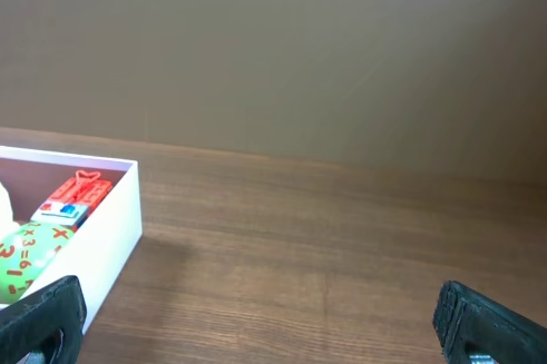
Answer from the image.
How far is the green ball displaced sideways from the gripper fingers?
[A] right: 165 mm
[B] left: 165 mm
[B]
If the end effector travels 200 mm straight along where it's pointed, does it stop short of the green ball?
[A] Yes
[B] No
[B]
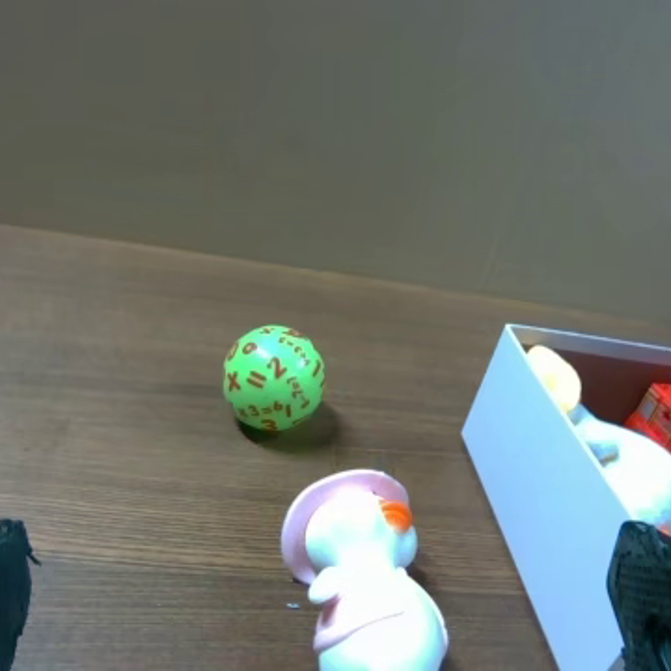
How far is the green ball displaced sideways from the gripper fingers?
[A] left: 29 mm
[B] right: 29 mm
[A]
If the end effector travels 380 mm straight along where it's pointed, does it stop short of the green ball?
[A] Yes
[B] No
[B]
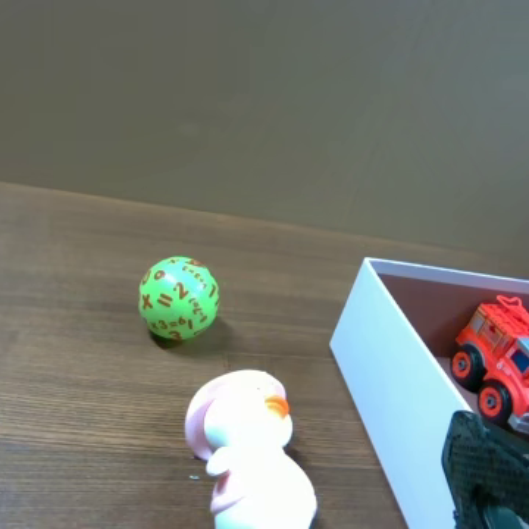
How far is the red toy truck displaced sideways from the gripper fingers?
[A] left: 227 mm
[B] right: 227 mm
[B]
If the end effector travels 330 mm straight along where it's pointed, does it stop short of the red toy truck?
[A] No
[B] Yes
[A]
